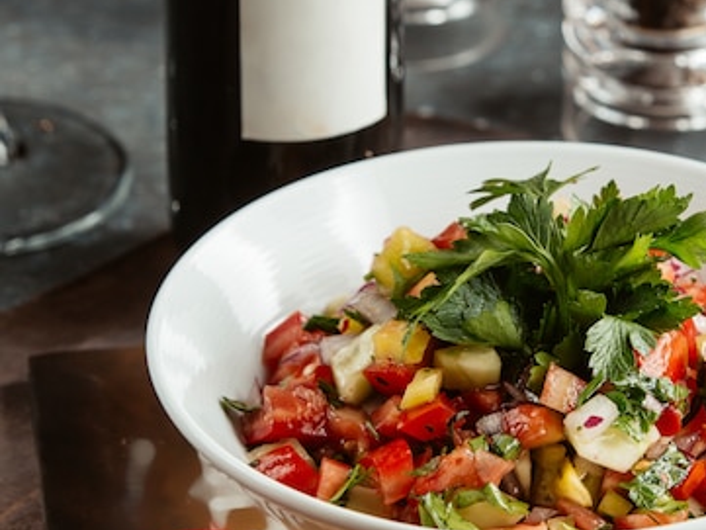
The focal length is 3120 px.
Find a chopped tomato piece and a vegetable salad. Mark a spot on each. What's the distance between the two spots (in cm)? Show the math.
Chopped tomato piece: pixel (464, 470), depth ~ 79.7 cm
Vegetable salad: pixel (546, 374), depth ~ 81.2 cm
Gap in the image plane ~ 3.2 cm
Depth gap = 81.2 - 79.7 = 1.5 cm
Total distance = sqrt(gap in the image plane**2 + depth gap**2) = sqrt(3.2**2 + 1.5**2) = 3.5 cm
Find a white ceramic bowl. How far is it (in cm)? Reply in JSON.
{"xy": [435, 194], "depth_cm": 92.4}
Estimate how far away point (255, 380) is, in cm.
87.1
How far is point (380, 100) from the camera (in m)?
0.96
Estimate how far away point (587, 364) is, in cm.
81.8
